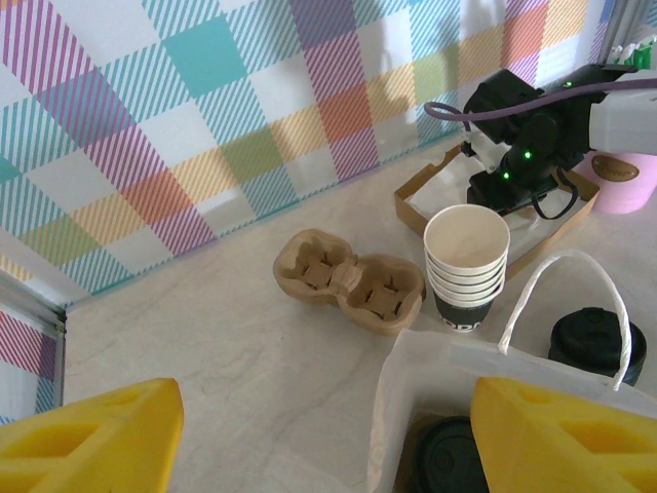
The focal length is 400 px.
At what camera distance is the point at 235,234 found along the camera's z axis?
77.0 centimetres

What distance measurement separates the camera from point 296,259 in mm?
617

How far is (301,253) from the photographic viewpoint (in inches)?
24.56

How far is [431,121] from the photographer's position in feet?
2.542

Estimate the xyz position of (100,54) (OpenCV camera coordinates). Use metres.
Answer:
(-0.279, -0.242, 0.500)

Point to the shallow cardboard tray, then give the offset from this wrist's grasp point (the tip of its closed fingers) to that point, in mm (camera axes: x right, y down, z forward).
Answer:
(411, 200), offset (141, -111, 556)

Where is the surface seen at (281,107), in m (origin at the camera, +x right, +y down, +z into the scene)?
(-0.065, -0.224, 0.641)

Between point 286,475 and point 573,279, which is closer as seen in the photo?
point 286,475

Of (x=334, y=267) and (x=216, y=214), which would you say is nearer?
(x=334, y=267)

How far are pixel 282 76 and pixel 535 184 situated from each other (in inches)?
15.16

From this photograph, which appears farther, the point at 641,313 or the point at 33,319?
the point at 33,319

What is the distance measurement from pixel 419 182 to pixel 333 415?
386 mm

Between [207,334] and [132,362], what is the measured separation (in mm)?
129

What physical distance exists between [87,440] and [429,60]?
740 mm

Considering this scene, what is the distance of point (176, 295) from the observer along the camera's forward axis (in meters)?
0.703

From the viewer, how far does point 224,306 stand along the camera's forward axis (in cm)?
66.6

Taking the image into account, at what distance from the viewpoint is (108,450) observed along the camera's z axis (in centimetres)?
6.4

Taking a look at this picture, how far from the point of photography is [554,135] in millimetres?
396
